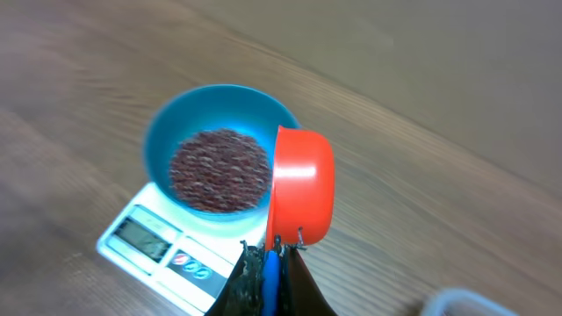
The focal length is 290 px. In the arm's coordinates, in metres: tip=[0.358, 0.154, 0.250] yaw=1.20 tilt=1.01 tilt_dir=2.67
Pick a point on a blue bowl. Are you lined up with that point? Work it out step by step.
Blue bowl: at (233, 106)
Where the gripper would land, going straight down: (242, 315)
Error right in the picture ≈ -0.032 m
Error up in the picture ≈ 0.230 m
Picture right, in the arm's axes = (cos(yaw), sin(yaw)) = (cos(1.20), sin(1.20)) = (0.362, 0.932)
Picture up, in the arm's axes = (-sin(yaw), cos(yaw)) = (-0.932, 0.362)
Move = error right * picture right + error up * picture up = -0.032 * (0.362, 0.932) + 0.230 * (-0.932, 0.362) = (-0.226, 0.053) m
Target = tip + move = (0.358, 0.154) + (-0.226, 0.053) = (0.132, 0.207) m
Length of the move = sqrt((-0.226)^2 + 0.053^2) = 0.232 m
Lined up (within 0.02 m)? 0.232 >= 0.02, so no
